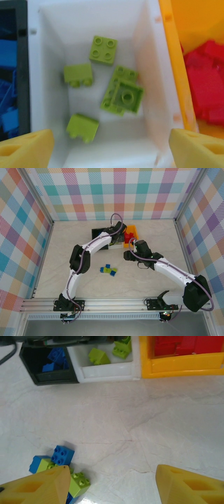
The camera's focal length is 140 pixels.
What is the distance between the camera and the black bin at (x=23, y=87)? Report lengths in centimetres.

11.1

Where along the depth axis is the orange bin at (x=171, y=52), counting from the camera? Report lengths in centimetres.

11.9

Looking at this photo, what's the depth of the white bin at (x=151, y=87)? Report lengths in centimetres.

14.5

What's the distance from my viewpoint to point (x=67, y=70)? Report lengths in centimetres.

15.8

